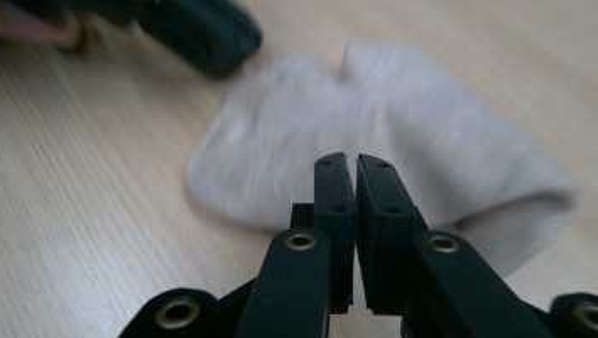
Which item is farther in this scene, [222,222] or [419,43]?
[419,43]

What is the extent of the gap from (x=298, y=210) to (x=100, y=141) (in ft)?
0.322

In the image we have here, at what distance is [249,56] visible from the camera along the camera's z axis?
0.511 ft

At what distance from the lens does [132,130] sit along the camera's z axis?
0.488 ft

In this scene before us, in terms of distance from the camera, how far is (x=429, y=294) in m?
0.059

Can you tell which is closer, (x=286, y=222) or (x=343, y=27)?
(x=286, y=222)

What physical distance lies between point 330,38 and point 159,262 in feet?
0.408

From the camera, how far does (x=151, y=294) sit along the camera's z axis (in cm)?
11.8

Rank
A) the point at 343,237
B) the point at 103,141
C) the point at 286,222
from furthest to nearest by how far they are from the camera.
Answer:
the point at 103,141
the point at 286,222
the point at 343,237

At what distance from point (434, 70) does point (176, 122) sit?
11.4 cm

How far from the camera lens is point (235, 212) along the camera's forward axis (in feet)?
0.430

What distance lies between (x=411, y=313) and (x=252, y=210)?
7.1 cm

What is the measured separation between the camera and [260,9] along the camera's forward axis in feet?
0.609

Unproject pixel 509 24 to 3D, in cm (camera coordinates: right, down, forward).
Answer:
(10.8, -7.5, 18.3)

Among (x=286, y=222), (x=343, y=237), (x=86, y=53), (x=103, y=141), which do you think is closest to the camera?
(x=343, y=237)

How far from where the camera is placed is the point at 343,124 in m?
0.138

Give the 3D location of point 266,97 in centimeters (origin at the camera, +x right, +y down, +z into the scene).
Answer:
(-1.4, -3.0, 15.6)

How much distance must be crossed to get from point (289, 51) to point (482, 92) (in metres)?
0.090

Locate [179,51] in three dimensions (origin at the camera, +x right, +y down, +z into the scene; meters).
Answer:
(-0.048, -0.048, 0.152)

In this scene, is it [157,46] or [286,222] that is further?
[157,46]

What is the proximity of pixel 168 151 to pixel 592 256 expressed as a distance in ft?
0.525

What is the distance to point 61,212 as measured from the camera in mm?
132

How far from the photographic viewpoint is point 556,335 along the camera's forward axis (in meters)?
0.052
